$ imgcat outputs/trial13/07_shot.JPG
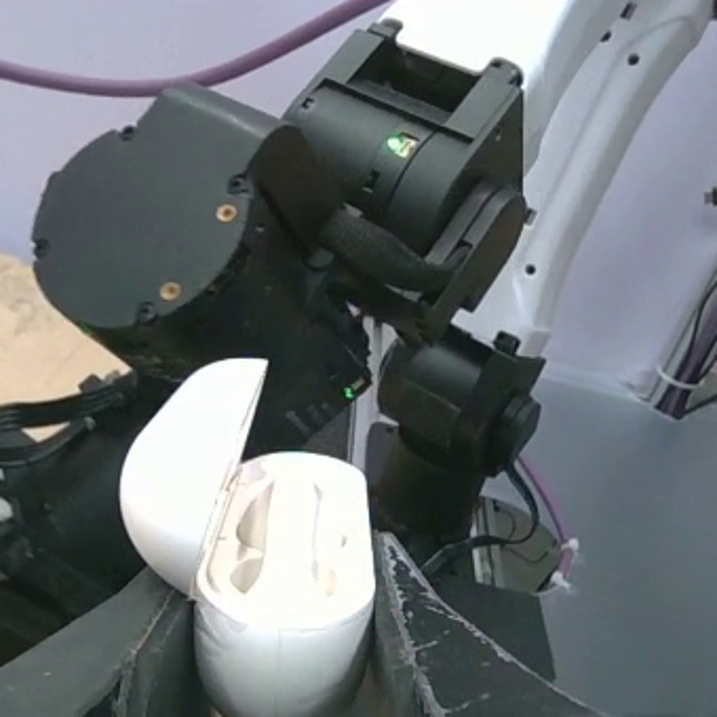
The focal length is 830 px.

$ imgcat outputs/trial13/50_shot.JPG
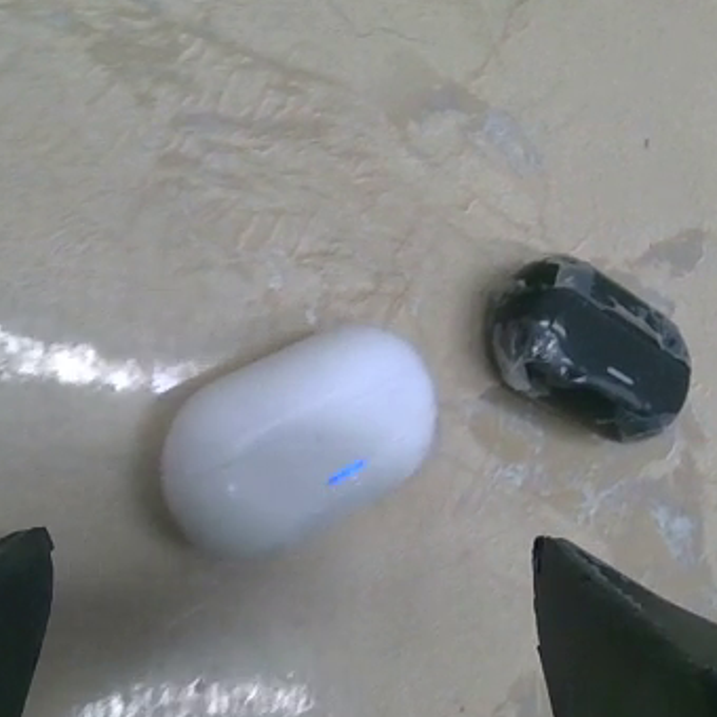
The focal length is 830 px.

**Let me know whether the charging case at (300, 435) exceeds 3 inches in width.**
No.

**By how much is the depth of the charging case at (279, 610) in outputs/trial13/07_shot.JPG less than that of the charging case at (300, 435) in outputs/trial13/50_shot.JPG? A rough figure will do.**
3 inches.

